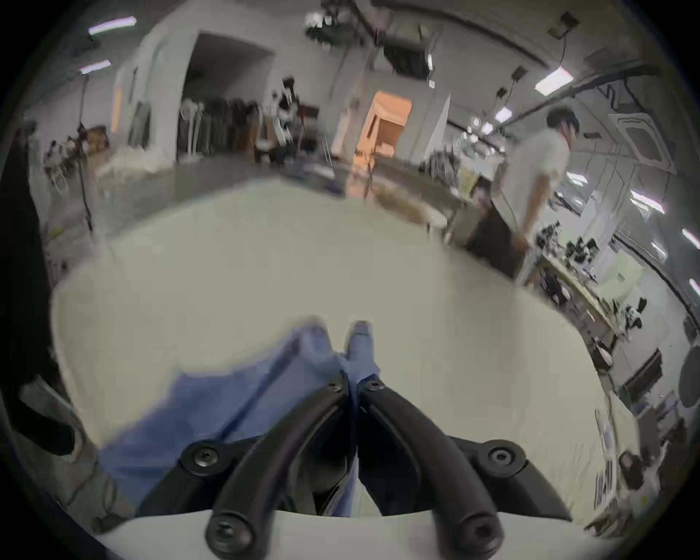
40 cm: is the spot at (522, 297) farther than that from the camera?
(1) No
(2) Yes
(2) Yes
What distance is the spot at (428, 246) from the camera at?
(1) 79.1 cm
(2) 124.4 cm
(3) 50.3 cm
(1) 79.1 cm
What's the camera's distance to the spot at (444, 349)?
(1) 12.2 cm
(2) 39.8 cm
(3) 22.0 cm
(2) 39.8 cm
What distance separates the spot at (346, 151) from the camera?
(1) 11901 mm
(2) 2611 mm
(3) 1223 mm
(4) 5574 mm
(4) 5574 mm
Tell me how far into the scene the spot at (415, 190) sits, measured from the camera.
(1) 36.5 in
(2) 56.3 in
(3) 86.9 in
(2) 56.3 in
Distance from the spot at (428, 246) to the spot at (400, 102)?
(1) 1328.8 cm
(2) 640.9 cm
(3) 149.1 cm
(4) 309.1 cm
(2) 640.9 cm
